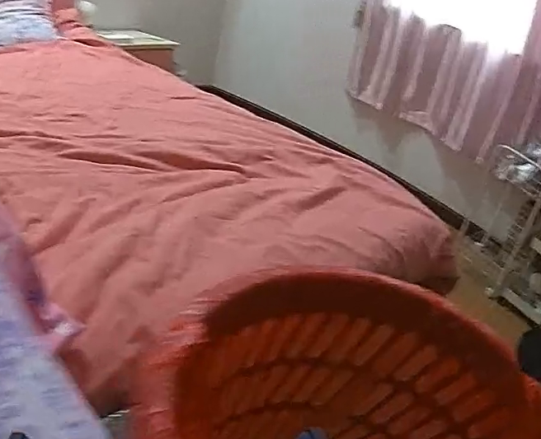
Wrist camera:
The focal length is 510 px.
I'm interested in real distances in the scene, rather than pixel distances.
how far pixel (86, 224) from pixel (26, 161) It's about 10.9 inches.
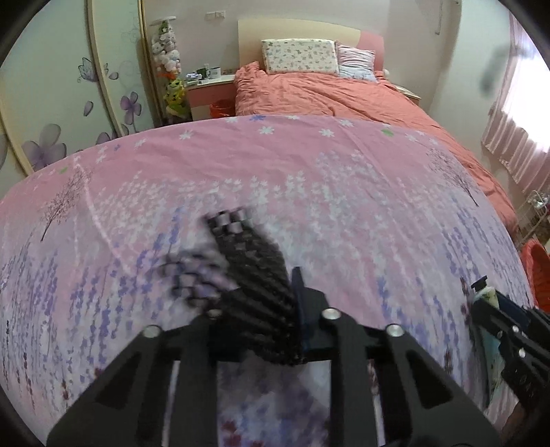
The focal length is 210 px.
how far pixel (309, 228) from pixel (207, 63) It's about 81.8 inches.
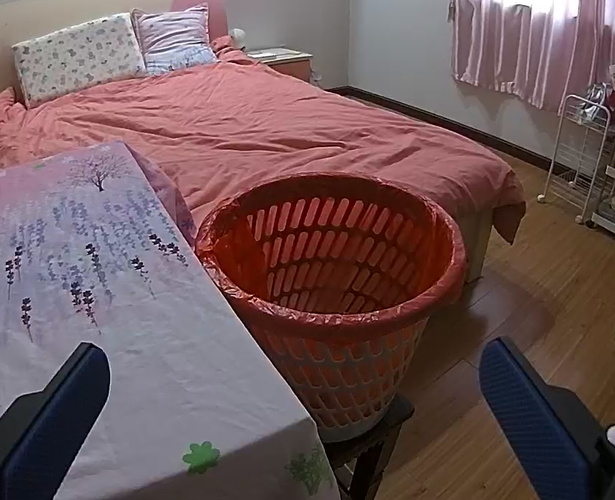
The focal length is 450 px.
how far pixel (357, 65) from pixel (274, 94) It's about 65.5 inches.
